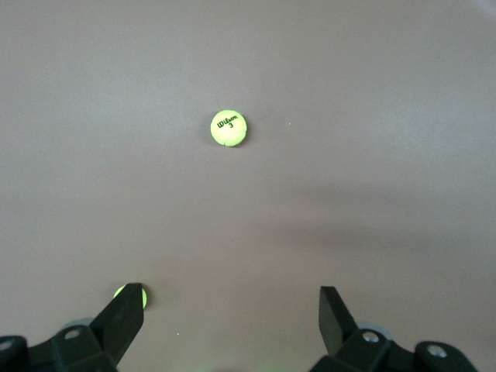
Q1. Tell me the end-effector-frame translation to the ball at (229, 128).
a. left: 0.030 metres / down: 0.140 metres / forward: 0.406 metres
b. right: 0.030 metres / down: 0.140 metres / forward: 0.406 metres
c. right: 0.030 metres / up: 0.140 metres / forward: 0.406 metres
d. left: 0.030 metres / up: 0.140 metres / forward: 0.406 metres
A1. d

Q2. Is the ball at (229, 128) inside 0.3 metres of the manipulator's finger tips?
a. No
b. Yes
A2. a

